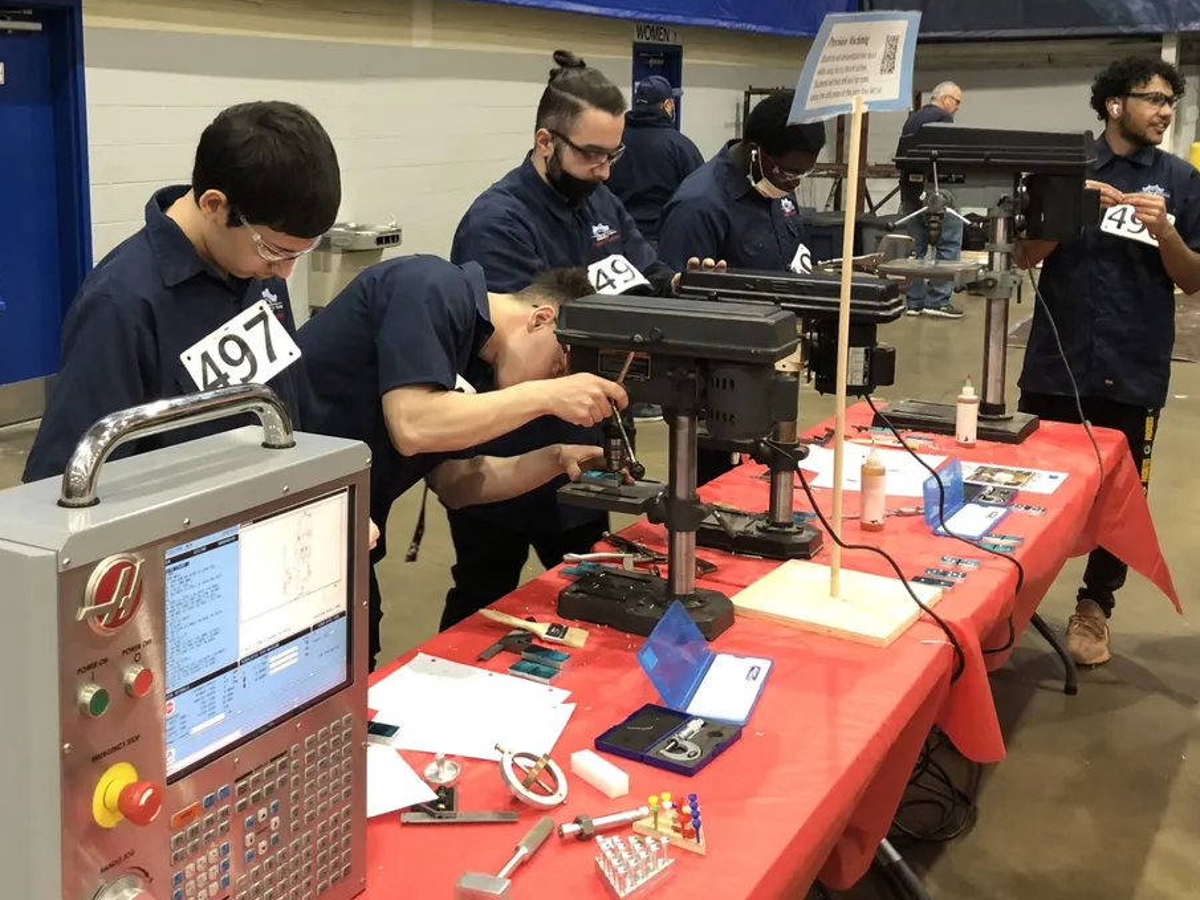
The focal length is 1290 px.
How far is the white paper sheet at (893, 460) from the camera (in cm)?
244.5
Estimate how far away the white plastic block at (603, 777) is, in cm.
127.7
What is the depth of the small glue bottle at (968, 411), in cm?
269.9
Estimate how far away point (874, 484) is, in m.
2.127
